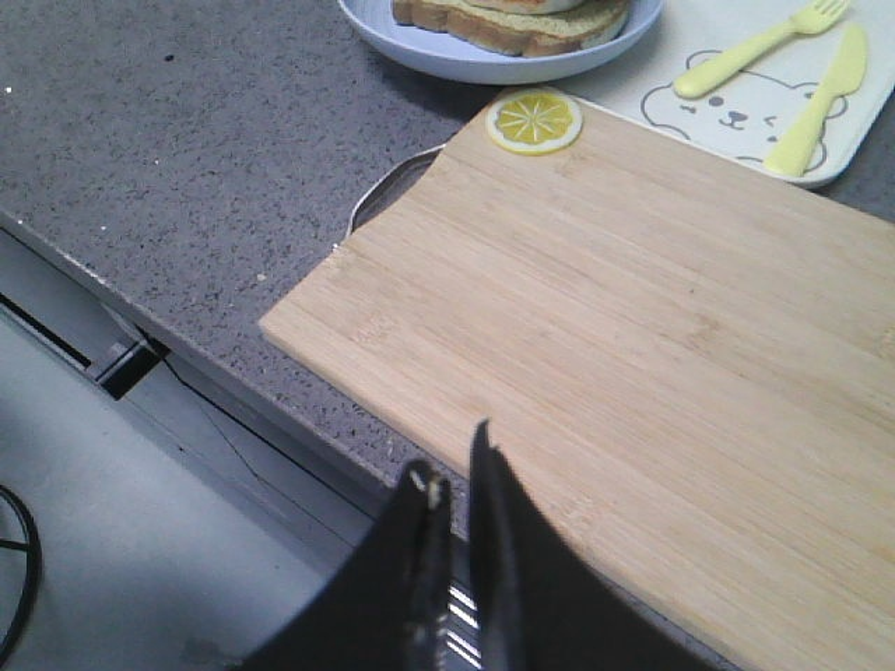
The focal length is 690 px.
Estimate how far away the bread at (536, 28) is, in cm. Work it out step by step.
True size ≈ 12.9 cm
Opposite edges: (424, 28), (620, 28)
Apparent size = 620 − 424 = 196 px
Distance = focal length × true size ÷ apparent size = 690 × 12.9 ÷ 196 = 45.4 cm
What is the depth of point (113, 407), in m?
1.274
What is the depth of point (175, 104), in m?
0.477
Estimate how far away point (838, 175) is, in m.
0.392
